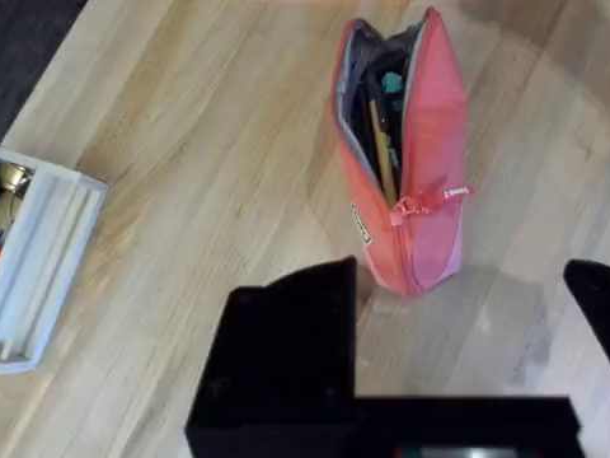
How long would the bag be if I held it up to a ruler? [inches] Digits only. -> 8.6
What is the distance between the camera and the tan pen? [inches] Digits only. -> 15.5
